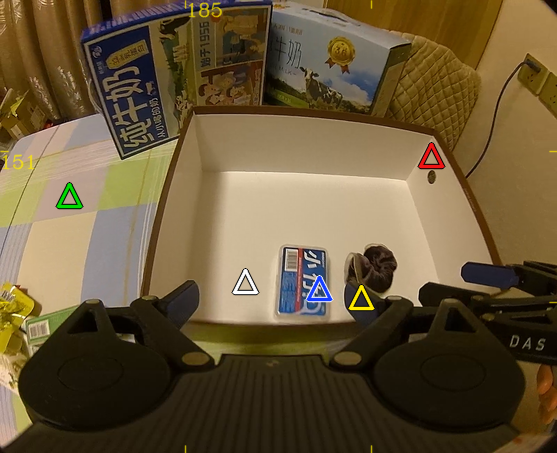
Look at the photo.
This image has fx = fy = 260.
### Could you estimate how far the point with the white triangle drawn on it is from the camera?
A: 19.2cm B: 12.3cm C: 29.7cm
C

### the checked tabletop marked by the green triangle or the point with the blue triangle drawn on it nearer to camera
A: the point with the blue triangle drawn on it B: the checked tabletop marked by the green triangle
A

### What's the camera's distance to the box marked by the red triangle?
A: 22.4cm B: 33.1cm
B

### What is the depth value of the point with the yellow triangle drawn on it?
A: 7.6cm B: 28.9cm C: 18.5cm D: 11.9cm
D

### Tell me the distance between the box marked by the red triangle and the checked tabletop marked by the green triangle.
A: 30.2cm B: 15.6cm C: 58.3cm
C

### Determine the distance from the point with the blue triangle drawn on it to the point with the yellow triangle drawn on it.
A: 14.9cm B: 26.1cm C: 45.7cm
A

